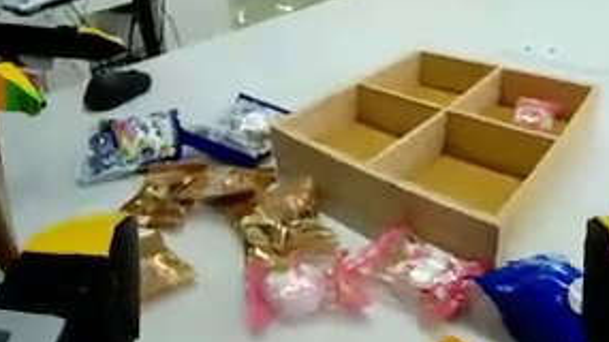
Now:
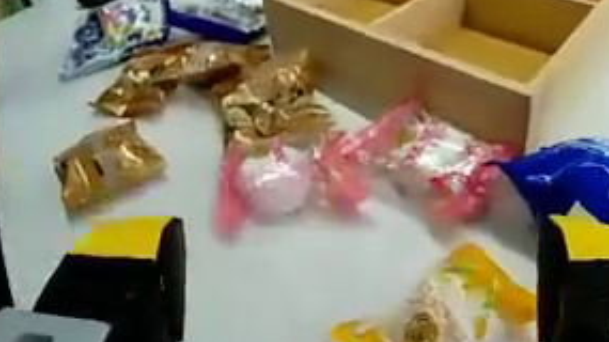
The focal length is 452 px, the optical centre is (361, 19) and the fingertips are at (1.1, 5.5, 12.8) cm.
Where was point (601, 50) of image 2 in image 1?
[563, 173]
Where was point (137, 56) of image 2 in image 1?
[154, 171]
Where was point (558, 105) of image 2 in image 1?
[523, 228]
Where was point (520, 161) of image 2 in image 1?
[490, 274]
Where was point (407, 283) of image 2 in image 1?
out of view
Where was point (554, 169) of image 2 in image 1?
[515, 281]
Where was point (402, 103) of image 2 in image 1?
[395, 227]
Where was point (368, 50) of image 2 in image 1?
[364, 183]
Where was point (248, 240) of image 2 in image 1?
[274, 336]
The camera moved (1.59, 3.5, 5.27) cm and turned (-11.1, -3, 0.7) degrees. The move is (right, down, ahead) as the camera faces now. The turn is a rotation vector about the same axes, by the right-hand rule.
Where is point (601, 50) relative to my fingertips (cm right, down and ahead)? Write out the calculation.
Same point in image 1: (563, 173)
Lens distortion: too large to triangulate
Depth: about 25.9 cm
Right of the camera: about 15.3 cm
Down from the camera: about 2.0 cm
Offset = (right, down, depth) - fingertips = (15.3, 2.0, 25.9) - (1.1, 5.5, 12.8) = (14.2, -3.5, 13.1) cm
Is that point where the fingertips would close? no
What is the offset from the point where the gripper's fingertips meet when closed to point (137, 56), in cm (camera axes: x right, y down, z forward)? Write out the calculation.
Same point in image 1: (154, 171)
Lens distortion: too large to triangulate
Depth: about 32.1 cm
Right of the camera: about -17.5 cm
Down from the camera: about 2.9 cm
Offset = (right, down, depth) - fingertips = (-17.5, 2.9, 32.1) - (1.1, 5.5, 12.8) = (-18.6, -2.6, 19.3) cm
Is that point where the fingertips would close? no
